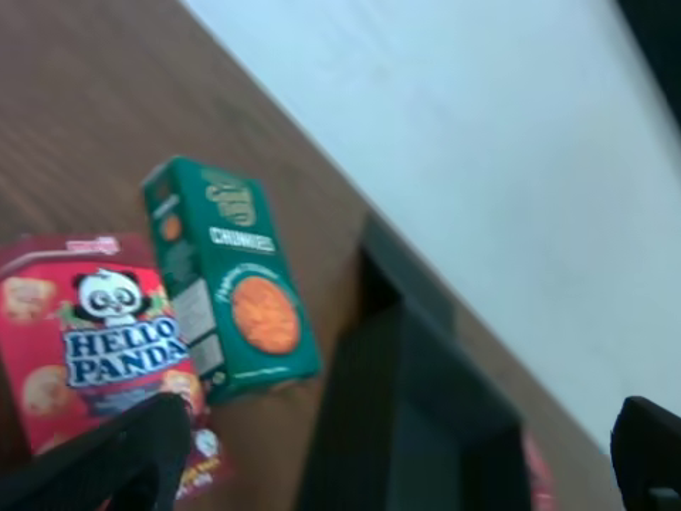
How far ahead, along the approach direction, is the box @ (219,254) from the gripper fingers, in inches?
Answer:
7.6 in more.
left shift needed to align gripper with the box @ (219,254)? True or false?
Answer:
True.
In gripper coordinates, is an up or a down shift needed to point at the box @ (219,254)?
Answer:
Move down.
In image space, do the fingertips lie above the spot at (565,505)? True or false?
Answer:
True.
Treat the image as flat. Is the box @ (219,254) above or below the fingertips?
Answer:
In the image, the box @ (219,254) is above the fingertips.
